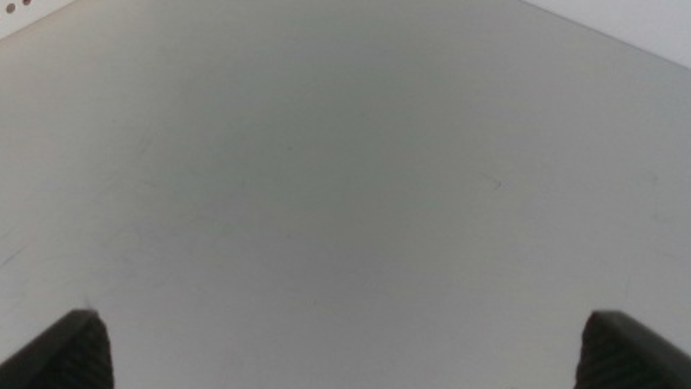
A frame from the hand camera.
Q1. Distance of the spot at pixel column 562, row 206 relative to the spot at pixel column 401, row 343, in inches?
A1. approx. 6.3 inches

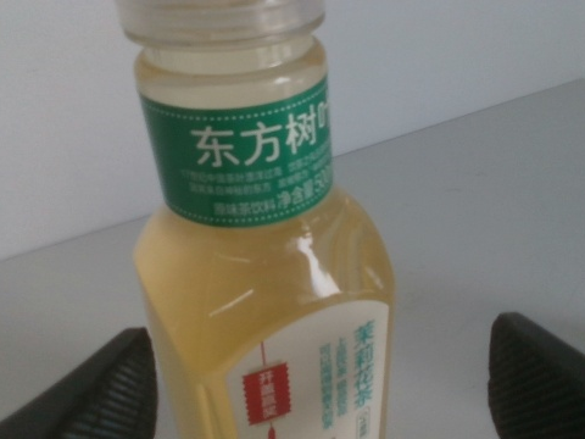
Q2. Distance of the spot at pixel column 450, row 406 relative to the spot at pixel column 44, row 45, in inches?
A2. approx. 11.4 inches

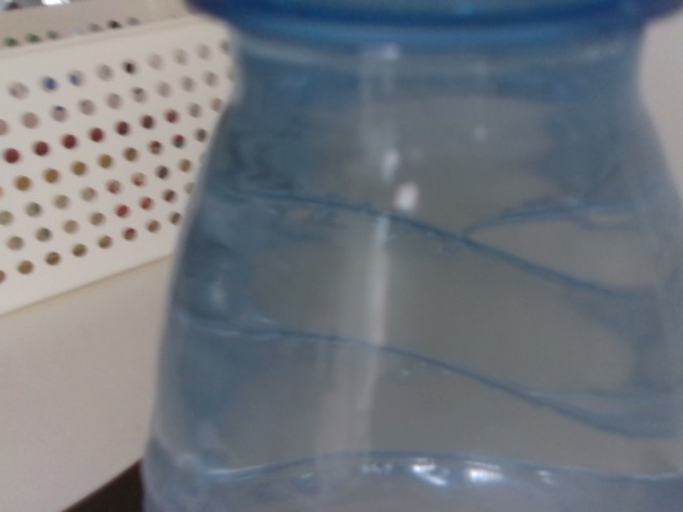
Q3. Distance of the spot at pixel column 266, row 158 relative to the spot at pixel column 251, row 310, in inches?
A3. approx. 4.9 inches

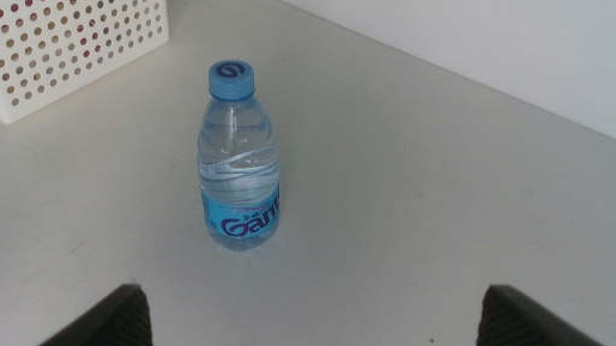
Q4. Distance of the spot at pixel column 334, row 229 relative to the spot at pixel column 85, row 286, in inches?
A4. approx. 8.5 inches

